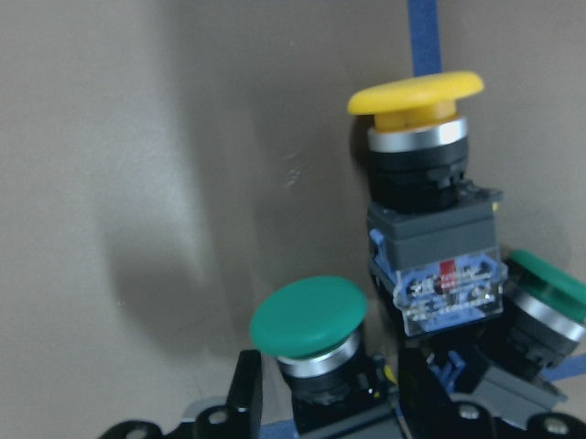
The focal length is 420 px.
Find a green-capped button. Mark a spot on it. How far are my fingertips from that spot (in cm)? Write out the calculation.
Where the fingertips would meet: at (328, 373), depth ≈ 16.0 cm
Green-capped button: at (309, 315), depth ≈ 13.2 cm
Ahead = object depth - fingertip depth = 13.2 - 16.0 = -2.8 cm
Right of the fingertips ≈ -0.8 cm
Down from the fingertips ≈ -2.8 cm
Total distance = sqrt(ahead^2 + right^2 + down^2) = sqrt((-2.8)^2 + (-0.8)^2 + (-2.8)^2) = 4.0 cm
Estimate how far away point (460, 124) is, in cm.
12.0
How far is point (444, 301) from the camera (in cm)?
13.4
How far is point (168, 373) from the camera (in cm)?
15.9
